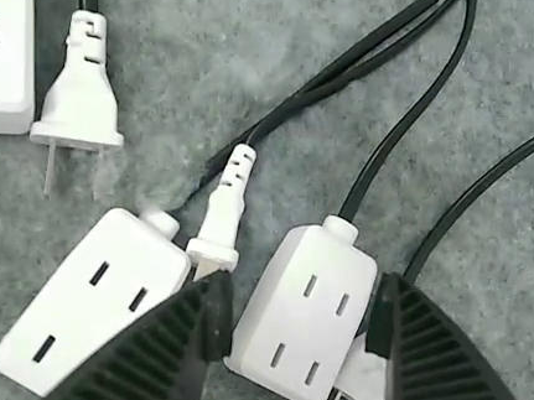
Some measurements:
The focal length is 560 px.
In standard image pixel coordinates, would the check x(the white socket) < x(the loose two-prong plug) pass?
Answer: no
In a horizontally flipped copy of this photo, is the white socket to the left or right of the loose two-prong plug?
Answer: left
